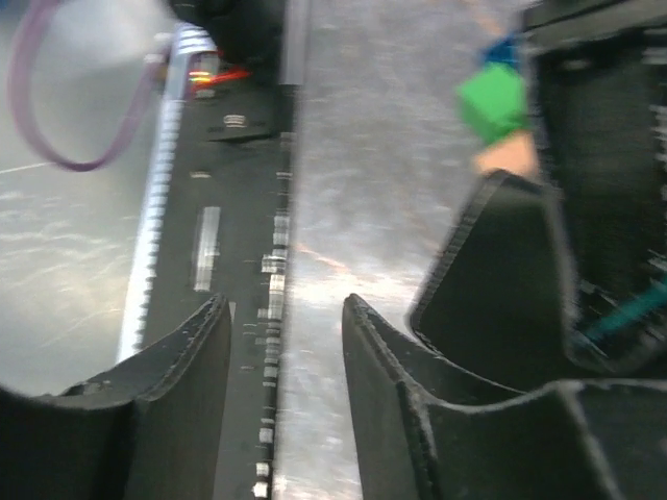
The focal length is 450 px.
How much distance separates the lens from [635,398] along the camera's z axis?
35mm

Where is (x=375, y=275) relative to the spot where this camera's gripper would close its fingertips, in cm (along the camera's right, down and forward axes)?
(4.4, 0.0, 16.5)

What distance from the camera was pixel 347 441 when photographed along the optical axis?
0.28 m

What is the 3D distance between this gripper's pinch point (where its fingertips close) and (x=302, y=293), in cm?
17.4

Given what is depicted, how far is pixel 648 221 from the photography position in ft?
0.33

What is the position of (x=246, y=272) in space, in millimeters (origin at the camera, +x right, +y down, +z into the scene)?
(-66, 17, 335)

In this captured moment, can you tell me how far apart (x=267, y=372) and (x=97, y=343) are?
15.0 centimetres

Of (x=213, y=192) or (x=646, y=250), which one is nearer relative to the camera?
(x=646, y=250)

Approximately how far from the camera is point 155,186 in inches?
15.06

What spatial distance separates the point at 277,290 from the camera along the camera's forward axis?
1.071 feet

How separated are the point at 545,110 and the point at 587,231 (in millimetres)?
29

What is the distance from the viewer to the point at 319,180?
34.9cm

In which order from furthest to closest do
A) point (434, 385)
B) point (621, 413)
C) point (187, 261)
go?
point (187, 261) → point (434, 385) → point (621, 413)

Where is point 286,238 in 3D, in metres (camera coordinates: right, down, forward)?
(-0.037, -0.009, 0.339)

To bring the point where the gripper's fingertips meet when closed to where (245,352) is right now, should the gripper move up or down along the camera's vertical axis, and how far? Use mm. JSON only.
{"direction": "down", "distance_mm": 56}

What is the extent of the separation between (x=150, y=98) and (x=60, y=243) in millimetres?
161

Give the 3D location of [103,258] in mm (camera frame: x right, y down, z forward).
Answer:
(-199, 8, 372)

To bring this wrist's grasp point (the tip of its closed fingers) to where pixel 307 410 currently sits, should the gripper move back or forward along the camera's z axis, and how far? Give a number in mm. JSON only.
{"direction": "forward", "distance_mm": 147}

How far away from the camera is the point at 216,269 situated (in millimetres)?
342

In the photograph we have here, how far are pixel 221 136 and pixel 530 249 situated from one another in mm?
309

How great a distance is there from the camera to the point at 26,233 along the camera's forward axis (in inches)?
15.90

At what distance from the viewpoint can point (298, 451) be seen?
0.946 feet

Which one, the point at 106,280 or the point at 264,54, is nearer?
the point at 106,280

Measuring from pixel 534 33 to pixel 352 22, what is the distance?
0.34m

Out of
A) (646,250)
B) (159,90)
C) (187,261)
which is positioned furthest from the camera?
(159,90)

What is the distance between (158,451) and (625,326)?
0.10 m

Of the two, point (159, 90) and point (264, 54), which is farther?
point (159, 90)
